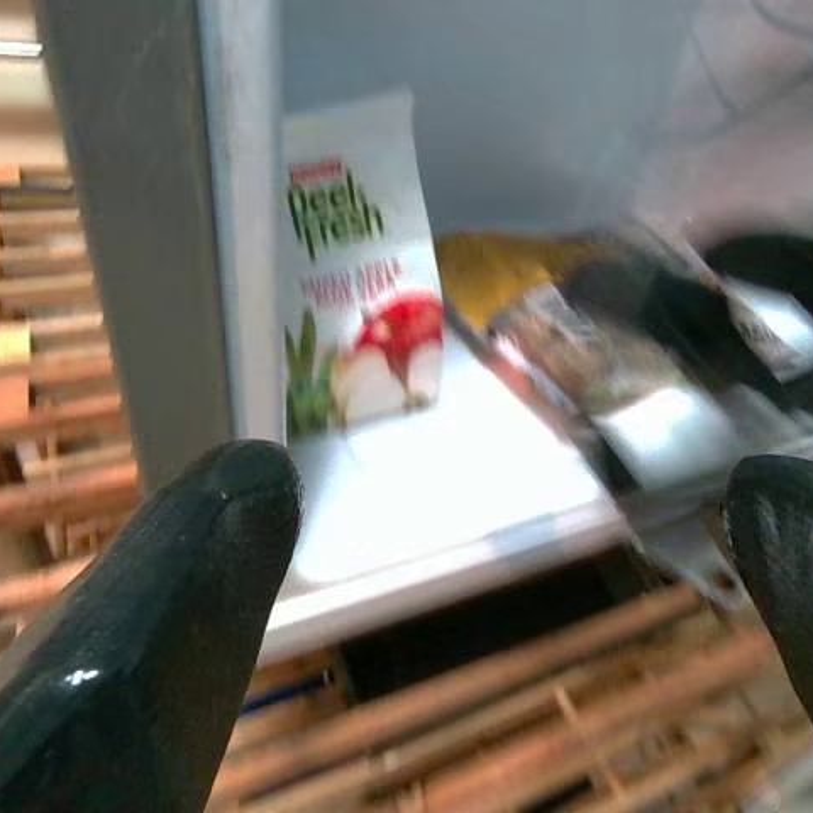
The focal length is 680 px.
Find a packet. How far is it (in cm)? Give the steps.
Location: (359, 295)
Endpoints: (349, 103), (367, 418)
Apparent size = sqrt((367 - 349)^2 + (418 - 103)^2) = 316 px
Real size ≈ 11.4 cm
Distance from the camera = focal length * real size / apparent size = 680 * 11.4 / 316 = 24.5 cm
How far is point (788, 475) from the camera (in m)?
0.088
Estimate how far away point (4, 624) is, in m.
0.236
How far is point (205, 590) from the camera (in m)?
0.070
